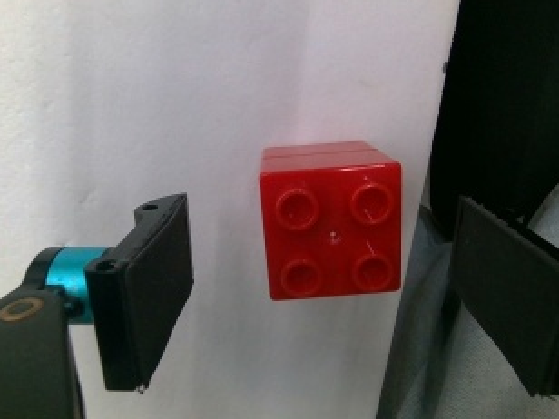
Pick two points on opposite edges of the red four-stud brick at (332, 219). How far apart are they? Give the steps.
True span ~ 3.0 cm
Edges: (264, 224), (400, 215)
Span in pixels = sqrt((400 - 264)**2 + (224 - 215)**2) = 136 px
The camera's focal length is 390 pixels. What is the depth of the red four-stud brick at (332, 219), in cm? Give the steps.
Distance from the camera = focal length * true span / span in pixels = 390 * 3.0 / 136 = 8.6 cm
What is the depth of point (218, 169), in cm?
12.4
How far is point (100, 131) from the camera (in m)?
0.122
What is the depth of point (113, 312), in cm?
6.8
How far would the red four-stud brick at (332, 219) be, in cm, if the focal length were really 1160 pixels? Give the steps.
Distance from the camera = focal length * true span / span in pixels = 1160 * 3.0 / 136 = 25.6 cm
